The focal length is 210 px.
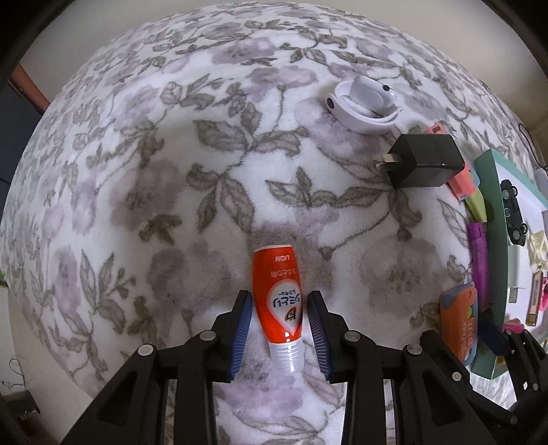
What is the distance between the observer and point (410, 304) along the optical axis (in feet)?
0.40

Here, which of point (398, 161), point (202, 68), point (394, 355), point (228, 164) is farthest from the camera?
point (202, 68)

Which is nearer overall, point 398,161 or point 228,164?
point 398,161

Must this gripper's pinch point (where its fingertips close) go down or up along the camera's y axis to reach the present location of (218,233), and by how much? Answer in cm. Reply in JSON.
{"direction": "up", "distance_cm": 4.0}

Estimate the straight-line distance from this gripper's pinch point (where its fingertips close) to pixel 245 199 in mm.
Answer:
65

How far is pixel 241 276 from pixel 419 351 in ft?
0.34

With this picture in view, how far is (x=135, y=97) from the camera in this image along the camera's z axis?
0.505ft

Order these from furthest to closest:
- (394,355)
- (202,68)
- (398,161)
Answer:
1. (202,68)
2. (398,161)
3. (394,355)

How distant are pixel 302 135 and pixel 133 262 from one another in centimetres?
15.5

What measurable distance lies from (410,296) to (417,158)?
9.2 cm

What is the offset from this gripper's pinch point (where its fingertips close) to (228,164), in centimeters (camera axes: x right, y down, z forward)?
(-3.4, -8.8, 0.6)

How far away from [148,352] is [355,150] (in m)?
0.17

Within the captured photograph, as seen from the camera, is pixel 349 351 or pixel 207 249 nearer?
pixel 349 351

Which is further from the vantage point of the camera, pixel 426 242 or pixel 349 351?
pixel 426 242

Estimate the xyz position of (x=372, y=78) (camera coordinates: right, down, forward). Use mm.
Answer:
(99, -171, 155)

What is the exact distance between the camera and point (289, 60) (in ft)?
0.52

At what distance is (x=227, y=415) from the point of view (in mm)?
107

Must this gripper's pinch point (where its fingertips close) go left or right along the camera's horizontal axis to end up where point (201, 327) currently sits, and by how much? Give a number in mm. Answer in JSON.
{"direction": "left", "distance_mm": 48}

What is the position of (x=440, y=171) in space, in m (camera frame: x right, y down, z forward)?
(0.110, -0.047, 0.104)

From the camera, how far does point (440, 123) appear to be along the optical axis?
14.8cm

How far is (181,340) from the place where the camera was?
11.7 cm

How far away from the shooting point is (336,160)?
0.452 feet

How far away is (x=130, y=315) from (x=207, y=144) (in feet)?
0.46

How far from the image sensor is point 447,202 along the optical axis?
0.438ft

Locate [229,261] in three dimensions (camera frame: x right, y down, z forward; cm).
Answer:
(-2.9, 1.2, 12.6)

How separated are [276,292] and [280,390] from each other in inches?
2.72

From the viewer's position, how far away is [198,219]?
0.13m
